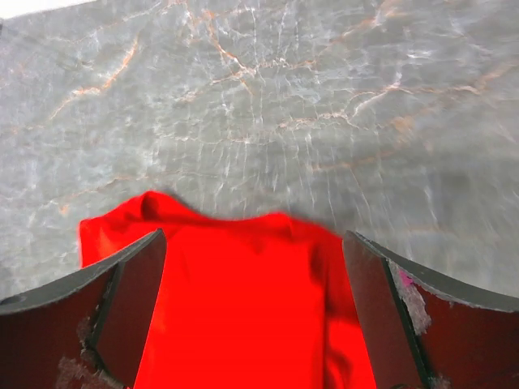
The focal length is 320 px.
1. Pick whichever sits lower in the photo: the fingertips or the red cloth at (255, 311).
the red cloth at (255, 311)
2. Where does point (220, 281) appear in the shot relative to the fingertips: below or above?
below
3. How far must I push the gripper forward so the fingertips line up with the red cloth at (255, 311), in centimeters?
roughly 0.5 centimetres
